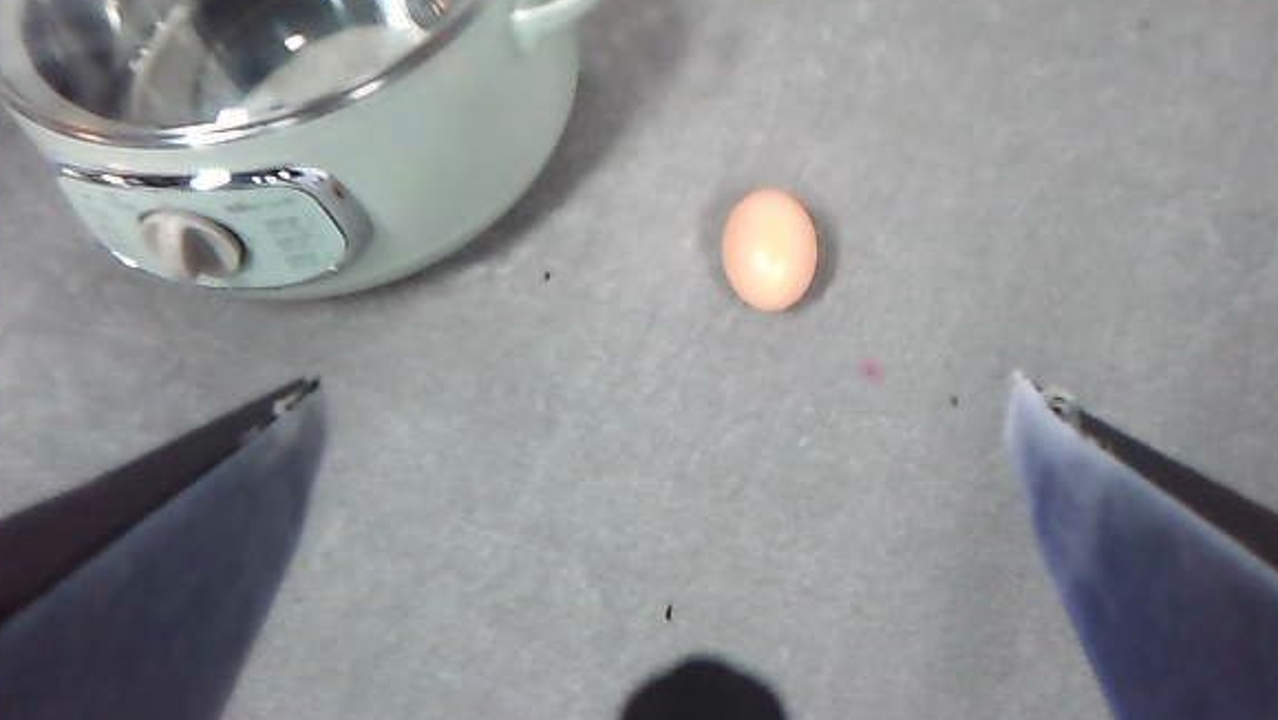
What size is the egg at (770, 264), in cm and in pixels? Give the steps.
Physical size ≈ 5.6 cm
Edges: (770, 188), (770, 310)
Size in pixels = 310 − 188 = 122 px
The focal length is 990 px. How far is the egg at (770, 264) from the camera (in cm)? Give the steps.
Depth = focal length × physical size ÷ size in pixels = 990 × 5.6 ÷ 122 = 45.4 cm
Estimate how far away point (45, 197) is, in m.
0.515
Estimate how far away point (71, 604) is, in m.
0.079
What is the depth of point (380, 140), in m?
0.386
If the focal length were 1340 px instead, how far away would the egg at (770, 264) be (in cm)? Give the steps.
Depth = focal length × physical size ÷ size in pixels = 1340 × 5.6 ÷ 122 = 61.5 cm
